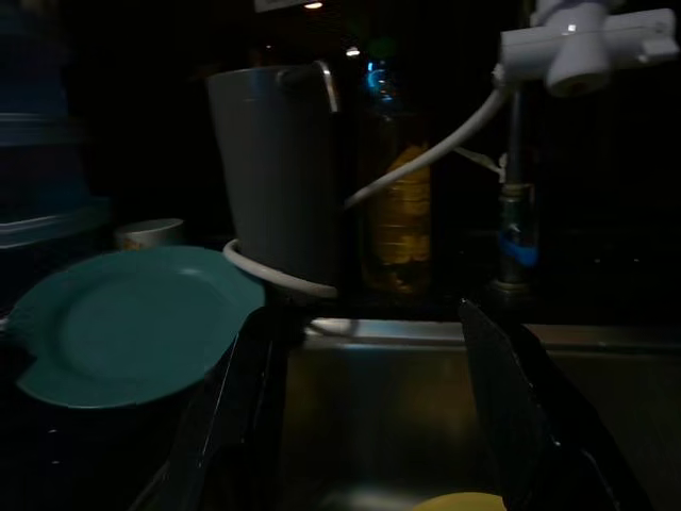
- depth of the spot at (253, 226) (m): 0.442
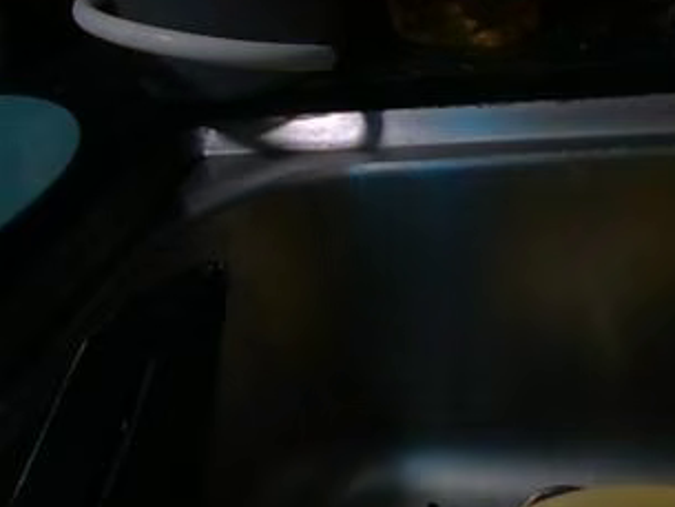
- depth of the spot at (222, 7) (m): 0.410
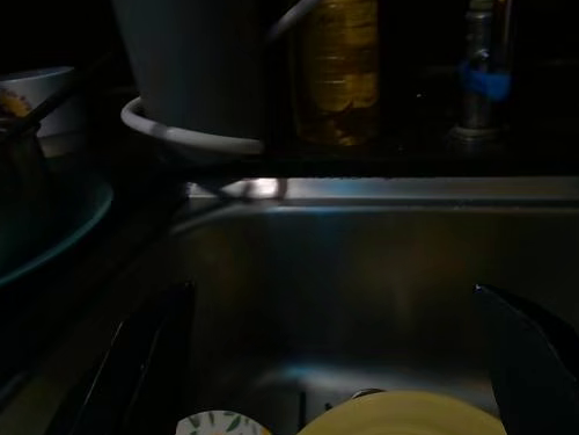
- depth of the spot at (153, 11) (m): 0.360
